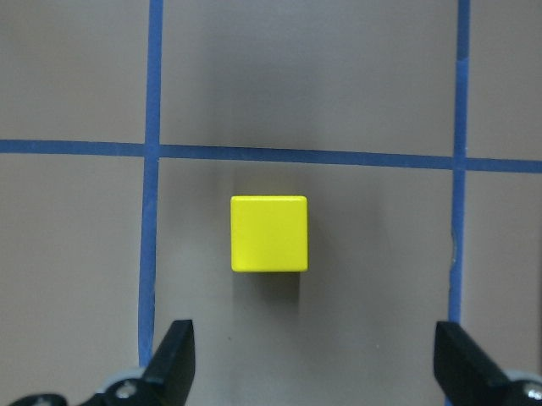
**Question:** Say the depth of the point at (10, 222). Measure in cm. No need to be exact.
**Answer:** 29 centimeters

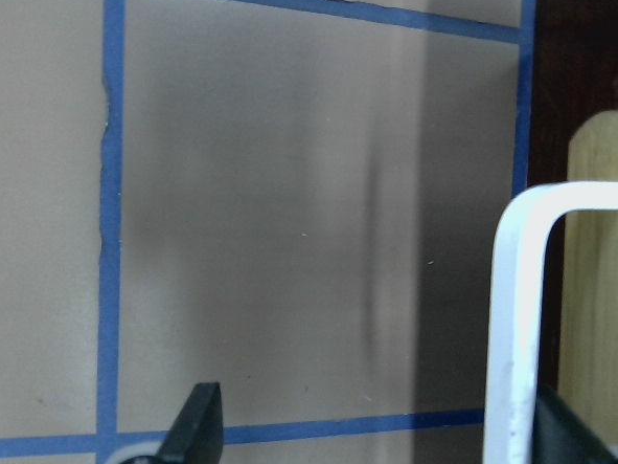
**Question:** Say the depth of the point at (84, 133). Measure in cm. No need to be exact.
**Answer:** 24 centimeters

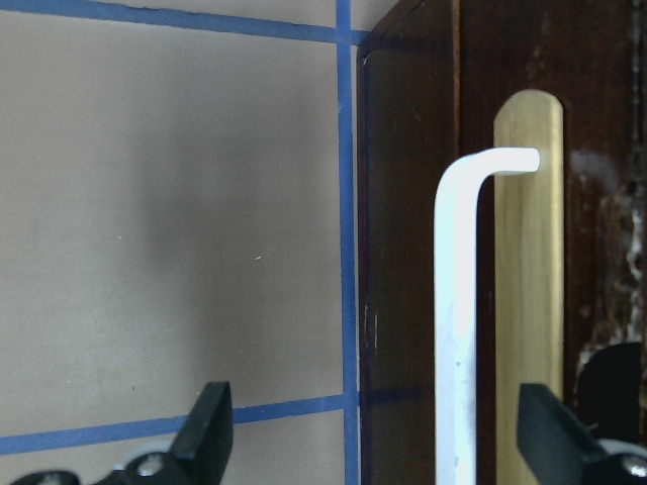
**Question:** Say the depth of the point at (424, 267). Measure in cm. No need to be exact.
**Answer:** 23 centimeters

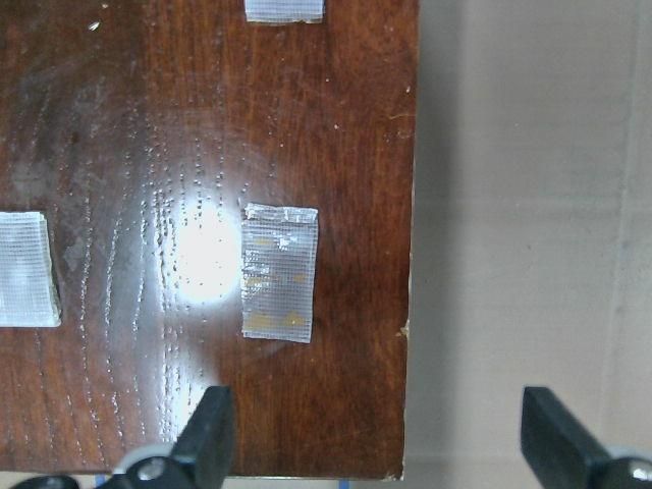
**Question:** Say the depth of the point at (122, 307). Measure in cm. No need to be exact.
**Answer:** 21 centimeters

